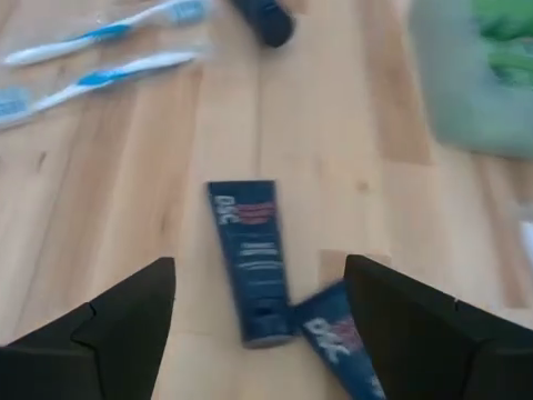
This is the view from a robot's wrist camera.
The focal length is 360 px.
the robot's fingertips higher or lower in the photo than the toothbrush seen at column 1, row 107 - Lower.
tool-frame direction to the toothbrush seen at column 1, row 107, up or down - Up.
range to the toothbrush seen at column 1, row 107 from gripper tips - 0.214 m.
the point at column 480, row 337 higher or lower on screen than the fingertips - Lower.
